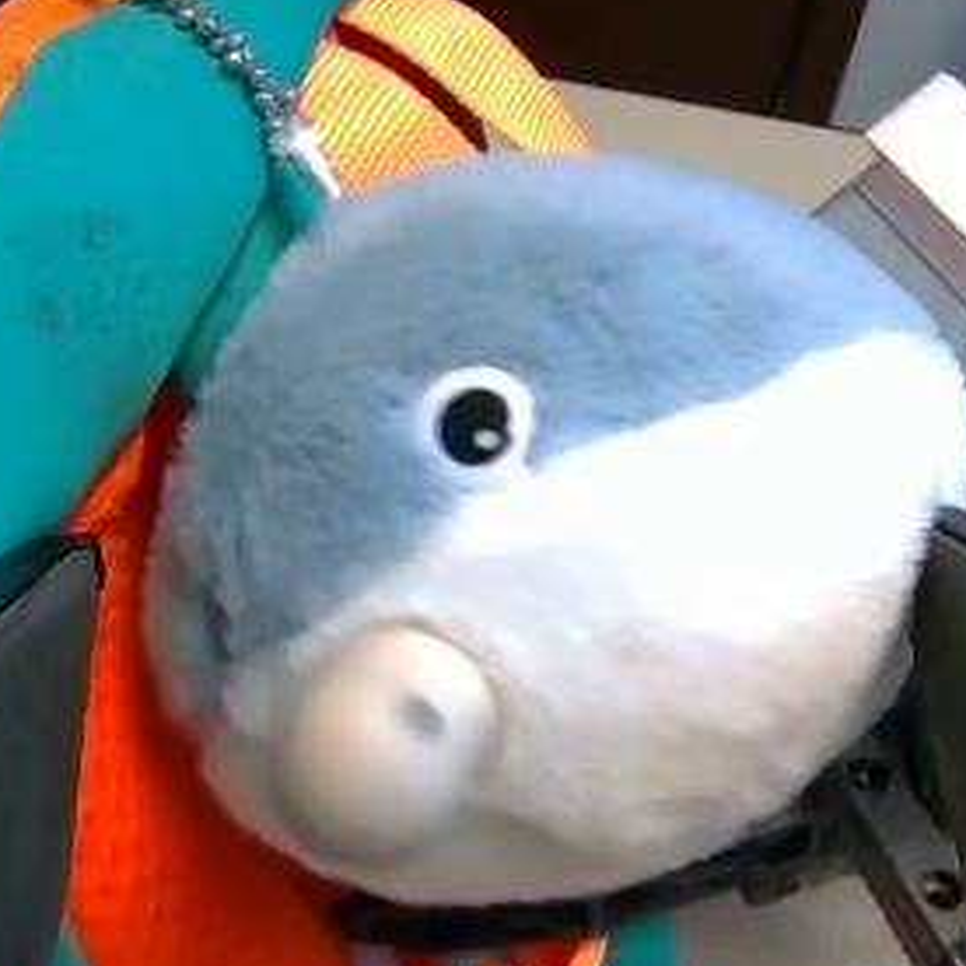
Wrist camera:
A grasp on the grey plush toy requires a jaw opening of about 6.6 cm.
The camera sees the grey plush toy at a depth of 11.5 cm.
